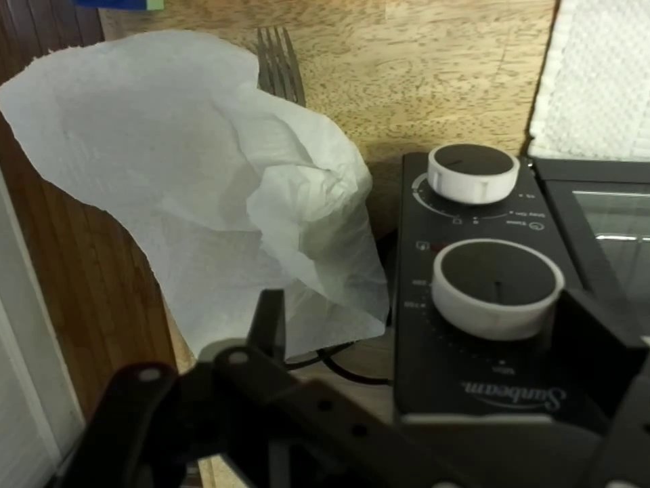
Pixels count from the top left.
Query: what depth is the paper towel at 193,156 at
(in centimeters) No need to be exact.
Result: 30 centimeters.
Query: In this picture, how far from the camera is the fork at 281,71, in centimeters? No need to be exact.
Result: 30 centimeters.
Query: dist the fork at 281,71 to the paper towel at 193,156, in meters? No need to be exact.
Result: 0.07 meters.
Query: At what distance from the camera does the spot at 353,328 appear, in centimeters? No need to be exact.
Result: 33 centimeters.
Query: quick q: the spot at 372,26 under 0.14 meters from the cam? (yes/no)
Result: No.
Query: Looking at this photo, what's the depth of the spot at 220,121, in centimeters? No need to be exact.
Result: 29 centimeters.
